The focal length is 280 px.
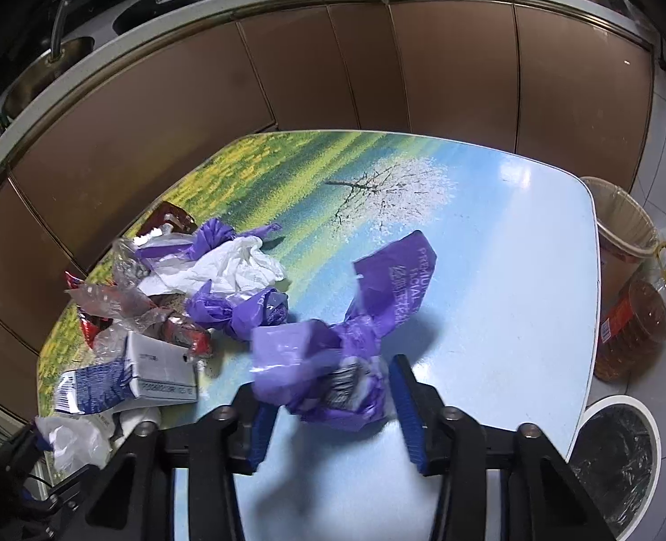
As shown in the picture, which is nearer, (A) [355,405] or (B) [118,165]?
(A) [355,405]

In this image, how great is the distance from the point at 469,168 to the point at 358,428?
244mm

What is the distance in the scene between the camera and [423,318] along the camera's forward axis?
0.148 metres

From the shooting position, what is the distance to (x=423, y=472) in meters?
0.061

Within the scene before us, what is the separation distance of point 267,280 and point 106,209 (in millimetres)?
491

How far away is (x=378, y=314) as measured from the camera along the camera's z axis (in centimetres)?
11.4

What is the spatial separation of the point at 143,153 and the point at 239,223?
0.383m

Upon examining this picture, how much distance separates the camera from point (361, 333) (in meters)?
0.108

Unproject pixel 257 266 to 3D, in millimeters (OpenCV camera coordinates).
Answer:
(-53, -3, 190)

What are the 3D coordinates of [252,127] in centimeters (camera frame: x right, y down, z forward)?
(-19.3, -34.8, 58.4)

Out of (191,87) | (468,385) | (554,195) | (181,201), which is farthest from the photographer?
(191,87)

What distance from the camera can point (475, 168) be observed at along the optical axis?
229mm

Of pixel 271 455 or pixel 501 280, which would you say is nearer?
pixel 271 455

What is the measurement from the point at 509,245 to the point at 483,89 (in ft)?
2.837

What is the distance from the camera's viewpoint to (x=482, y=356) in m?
0.123

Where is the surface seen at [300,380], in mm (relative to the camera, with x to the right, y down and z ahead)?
(-11, 36, 85)

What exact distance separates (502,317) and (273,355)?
12.4 cm

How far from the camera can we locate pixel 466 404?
11.0 centimetres

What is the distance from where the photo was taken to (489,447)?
0.198 feet

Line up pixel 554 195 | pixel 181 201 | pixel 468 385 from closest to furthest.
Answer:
pixel 468 385, pixel 554 195, pixel 181 201

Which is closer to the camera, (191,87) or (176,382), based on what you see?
(176,382)

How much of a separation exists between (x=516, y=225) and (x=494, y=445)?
0.167 metres

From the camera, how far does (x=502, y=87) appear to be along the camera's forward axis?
0.613 meters
